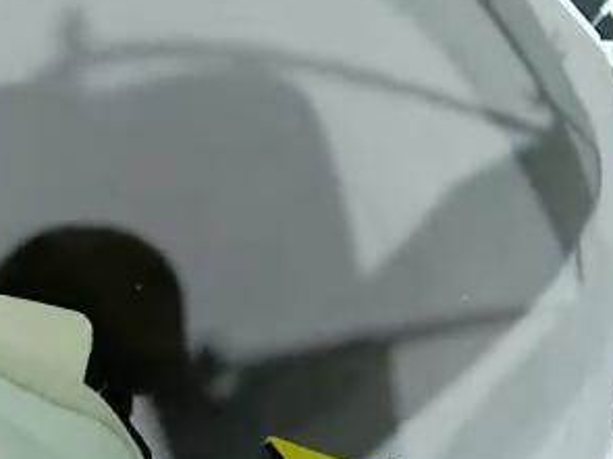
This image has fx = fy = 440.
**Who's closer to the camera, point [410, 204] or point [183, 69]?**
Point [183, 69]

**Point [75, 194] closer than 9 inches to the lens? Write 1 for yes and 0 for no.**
1

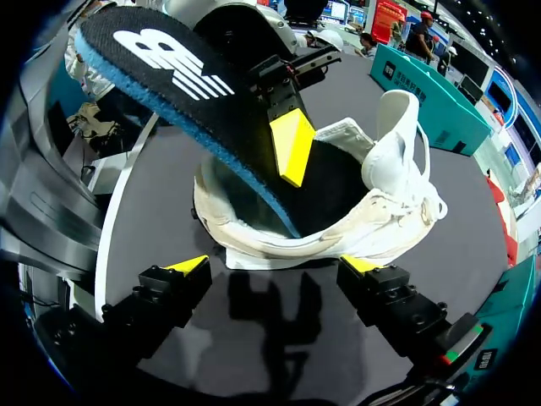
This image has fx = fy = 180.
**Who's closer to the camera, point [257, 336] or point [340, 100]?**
Point [257, 336]

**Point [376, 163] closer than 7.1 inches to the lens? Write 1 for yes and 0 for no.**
1

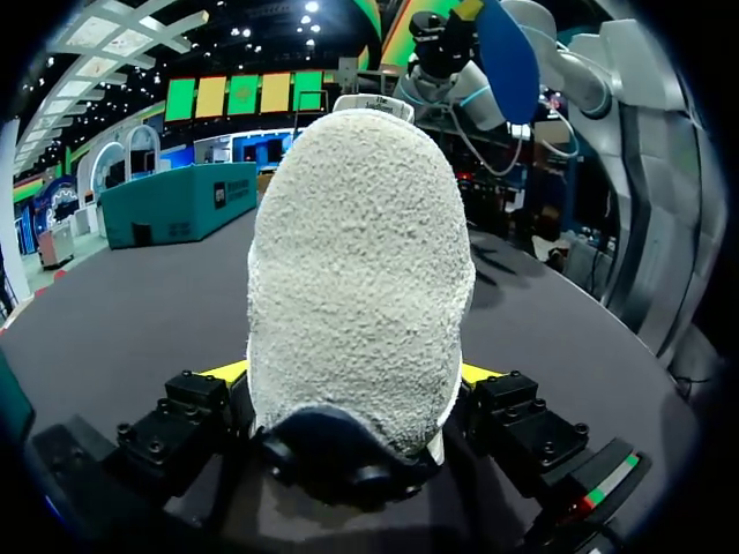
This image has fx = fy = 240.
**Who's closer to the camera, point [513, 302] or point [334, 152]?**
Point [334, 152]

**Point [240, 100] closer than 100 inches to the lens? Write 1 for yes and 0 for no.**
0

